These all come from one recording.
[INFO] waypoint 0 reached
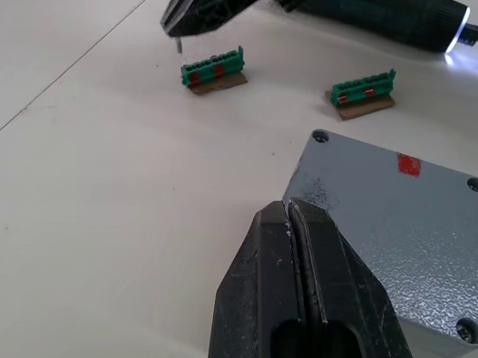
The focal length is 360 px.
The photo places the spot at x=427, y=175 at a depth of 5.5 inches.
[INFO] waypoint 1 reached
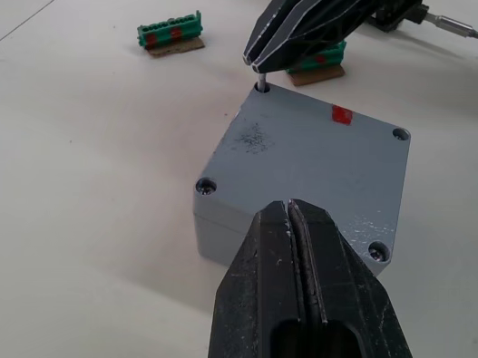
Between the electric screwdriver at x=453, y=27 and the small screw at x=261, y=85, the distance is 9.0 inches.
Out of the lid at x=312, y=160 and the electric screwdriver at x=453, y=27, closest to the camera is the lid.
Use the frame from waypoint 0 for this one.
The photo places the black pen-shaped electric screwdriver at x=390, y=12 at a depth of 10.7 inches.
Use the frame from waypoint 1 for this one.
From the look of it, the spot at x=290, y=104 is 6.2 inches from the camera.
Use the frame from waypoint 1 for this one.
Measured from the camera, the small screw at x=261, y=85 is 6.3 inches away.
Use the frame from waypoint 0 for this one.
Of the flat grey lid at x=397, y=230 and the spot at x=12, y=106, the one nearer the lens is the flat grey lid at x=397, y=230.
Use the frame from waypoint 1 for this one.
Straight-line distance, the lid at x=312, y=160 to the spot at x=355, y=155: 0.8 inches.
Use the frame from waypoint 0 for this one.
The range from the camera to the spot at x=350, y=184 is 5.4 inches.
